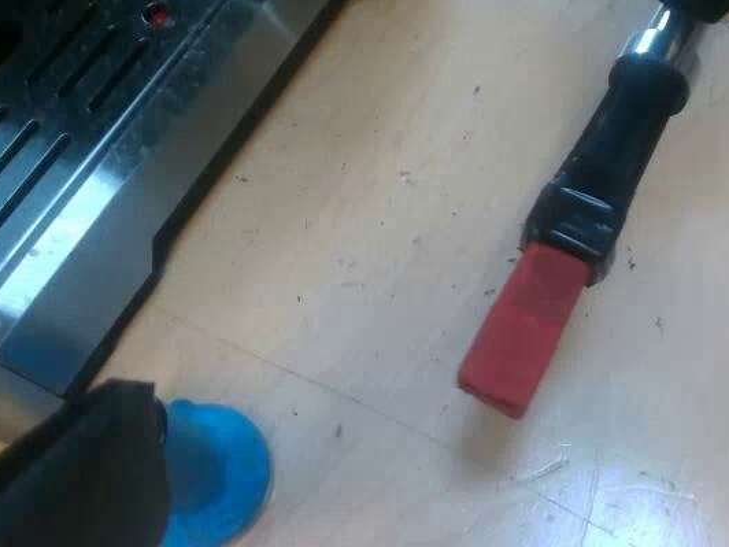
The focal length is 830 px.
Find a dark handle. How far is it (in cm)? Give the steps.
Position in the image: (580, 211)
Edge pixels: (578, 143), (642, 175)
Size in the image = √((642 − 578)² + (175 − 143)²) = 72 px
Actual size ≈ 2.1 cm
Depth = focal length × actual size ÷ size in the image = 830 × 2.1 ÷ 72 = 24.2 cm
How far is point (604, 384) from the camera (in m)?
0.306
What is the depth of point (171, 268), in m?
0.343
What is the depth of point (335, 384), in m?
0.315
